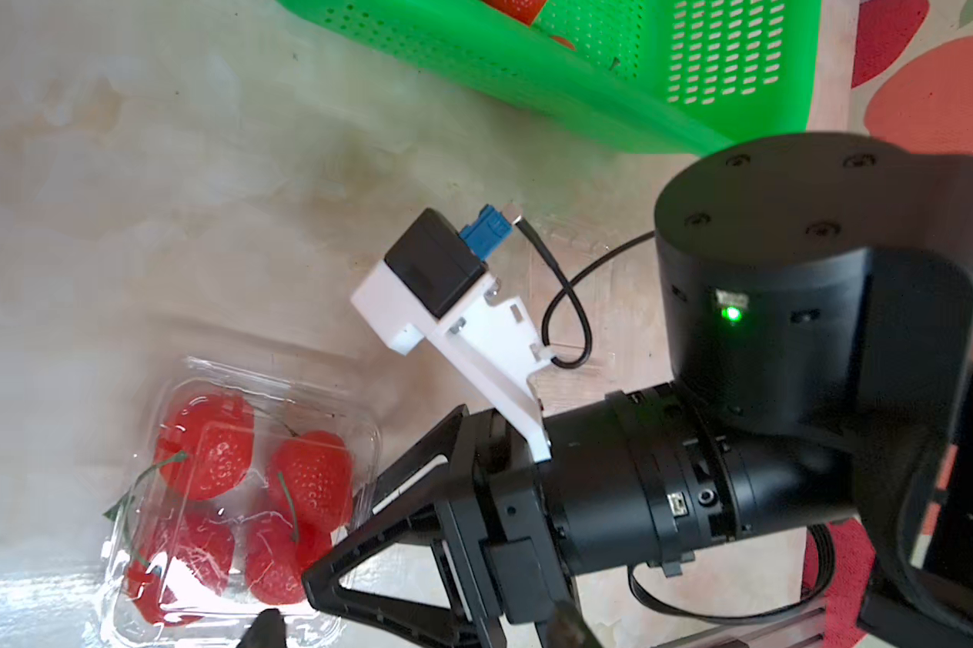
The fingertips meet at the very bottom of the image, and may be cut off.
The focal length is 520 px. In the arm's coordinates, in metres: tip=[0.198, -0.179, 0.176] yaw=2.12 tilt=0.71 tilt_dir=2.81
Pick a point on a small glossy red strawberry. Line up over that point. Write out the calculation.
Small glossy red strawberry: pixel (282, 558)
Where the gripper would land: (229, 464)
Offset right in the picture ~ 0.021 m
Offset up in the picture ~ -0.041 m
Picture right, in the arm's axes = (cos(yaw), sin(yaw)) = (cos(2.12), sin(2.12)) = (-0.522, 0.853)
Picture up, in the arm's axes = (-sin(yaw), cos(yaw)) = (-0.853, -0.522)
Move = offset right * picture right + offset up * picture up = 0.021 * (-0.522, 0.853) + (-0.041) * (-0.853, -0.522) = (0.024, 0.039) m
Target = tip + move = (0.198, -0.179) + (0.024, 0.039) = (0.222, -0.140) m
Distance to move = sqrt(0.024**2 + 0.039**2) = 0.046 m
Already lined up (within 0.02 m)? 0.046 >= 0.02, so no
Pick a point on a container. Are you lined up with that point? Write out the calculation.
Container: pixel (205, 554)
Where the gripper would land: (229, 464)
Offset right in the picture ~ -0.008 m
Offset up in the picture ~ -0.034 m
Picture right, in the arm's axes = (cos(yaw), sin(yaw)) = (cos(2.12), sin(2.12)) = (-0.522, 0.853)
Picture up, in the arm's axes = (-sin(yaw), cos(yaw)) = (-0.853, -0.522)
Move = offset right * picture right + offset up * picture up = -0.008 * (-0.522, 0.853) + (-0.034) * (-0.853, -0.522) = (0.033, 0.011) m
Target = tip + move = (0.198, -0.179) + (0.033, 0.011) = (0.231, -0.168) m
Distance to move = sqrt(0.033**2 + 0.011**2) = 0.035 m
Lined up (within 0.02 m)? 0.035 >= 0.02, so no
